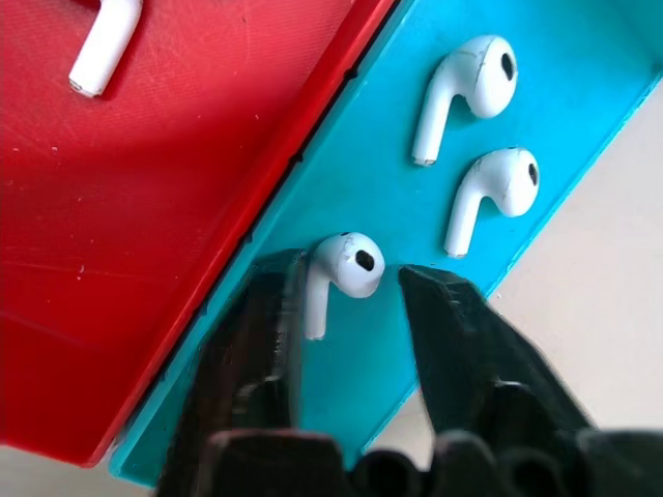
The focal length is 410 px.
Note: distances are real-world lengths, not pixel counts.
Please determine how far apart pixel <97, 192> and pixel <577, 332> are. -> about 13 centimeters
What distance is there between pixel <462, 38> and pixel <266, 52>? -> about 4 centimeters
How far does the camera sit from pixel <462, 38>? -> about 9 centimeters
